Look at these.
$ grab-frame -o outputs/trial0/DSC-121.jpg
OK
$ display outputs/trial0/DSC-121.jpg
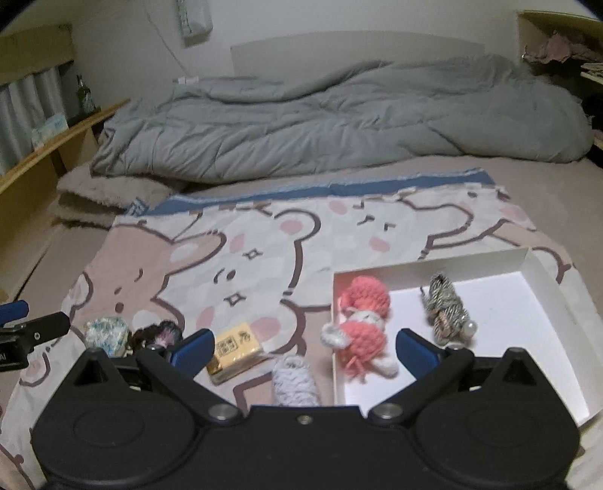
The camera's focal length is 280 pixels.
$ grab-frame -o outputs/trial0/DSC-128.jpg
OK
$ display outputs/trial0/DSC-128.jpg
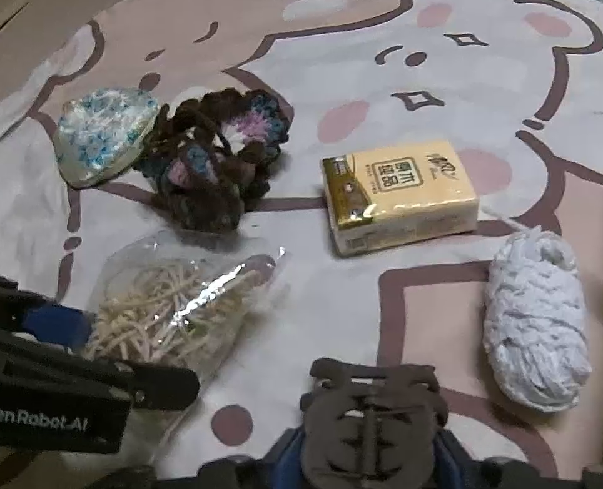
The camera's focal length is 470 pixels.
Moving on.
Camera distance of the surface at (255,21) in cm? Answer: around 43.3 centimetres
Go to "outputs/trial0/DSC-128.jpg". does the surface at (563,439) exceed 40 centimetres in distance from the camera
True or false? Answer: false
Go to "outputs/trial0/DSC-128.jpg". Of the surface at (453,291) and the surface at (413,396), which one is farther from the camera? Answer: the surface at (453,291)
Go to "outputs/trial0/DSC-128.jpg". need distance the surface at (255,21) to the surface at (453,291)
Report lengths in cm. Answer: around 35.3 centimetres
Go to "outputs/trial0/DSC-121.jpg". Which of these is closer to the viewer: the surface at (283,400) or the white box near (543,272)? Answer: the surface at (283,400)
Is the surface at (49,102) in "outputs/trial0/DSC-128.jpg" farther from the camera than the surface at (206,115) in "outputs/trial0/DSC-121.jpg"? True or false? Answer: false
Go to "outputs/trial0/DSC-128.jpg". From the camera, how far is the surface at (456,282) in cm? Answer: around 22.0 centimetres
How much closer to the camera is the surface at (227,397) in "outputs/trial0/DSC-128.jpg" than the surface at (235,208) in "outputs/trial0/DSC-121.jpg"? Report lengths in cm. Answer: 38.0 centimetres
